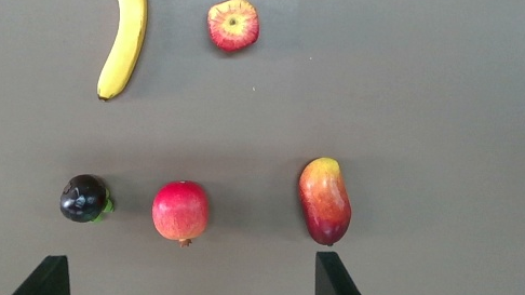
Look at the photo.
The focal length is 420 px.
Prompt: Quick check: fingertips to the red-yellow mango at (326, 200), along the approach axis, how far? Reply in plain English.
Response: Counting only the direction the gripper points, the red-yellow mango at (326, 200) is ahead of the jaw tips by 38.2 cm.

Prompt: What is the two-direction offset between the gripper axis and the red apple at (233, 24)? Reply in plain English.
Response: The sideways and vertical offset from the gripper's axis to the red apple at (233, 24) is 2.5 cm to the right and 13.0 cm up.

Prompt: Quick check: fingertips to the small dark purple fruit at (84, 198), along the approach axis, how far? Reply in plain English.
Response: Counting only the direction the gripper points, the small dark purple fruit at (84, 198) is ahead of the jaw tips by 37.2 cm.

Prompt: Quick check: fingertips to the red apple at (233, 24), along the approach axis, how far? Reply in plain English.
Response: Counting only the direction the gripper points, the red apple at (233, 24) is ahead of the jaw tips by 36.2 cm.

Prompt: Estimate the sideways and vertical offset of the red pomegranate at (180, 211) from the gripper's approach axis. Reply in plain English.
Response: The alignment correction needed for the red pomegranate at (180, 211) in gripper coordinates is 4.2 cm to the left and 10.5 cm down.

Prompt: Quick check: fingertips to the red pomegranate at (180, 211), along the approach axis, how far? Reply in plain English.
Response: Counting only the direction the gripper points, the red pomegranate at (180, 211) is ahead of the jaw tips by 36.1 cm.

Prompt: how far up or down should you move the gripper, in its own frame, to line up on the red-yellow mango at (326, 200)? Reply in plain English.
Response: For the arm to point straight at the red-yellow mango at (326, 200), its up/down shift in the gripper frame is 9.8 cm down.

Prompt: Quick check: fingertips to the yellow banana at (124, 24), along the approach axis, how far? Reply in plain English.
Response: Counting only the direction the gripper points, the yellow banana at (124, 24) is ahead of the jaw tips by 38.4 cm.

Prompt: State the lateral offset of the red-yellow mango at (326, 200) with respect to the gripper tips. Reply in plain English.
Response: Seen from the wrist camera, the red-yellow mango at (326, 200) is offset from the fingertips by 14.9 cm to the right.

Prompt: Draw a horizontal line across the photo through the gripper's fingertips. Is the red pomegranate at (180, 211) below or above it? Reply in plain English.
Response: The red pomegranate at (180, 211) appears above the gripper's fingertips in the photo.

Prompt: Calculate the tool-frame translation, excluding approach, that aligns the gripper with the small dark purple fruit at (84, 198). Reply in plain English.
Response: The in-plane displacement from the gripper axis to the small dark purple fruit at (84, 198) amounts to 16.8 cm to the left and 9.2 cm down.

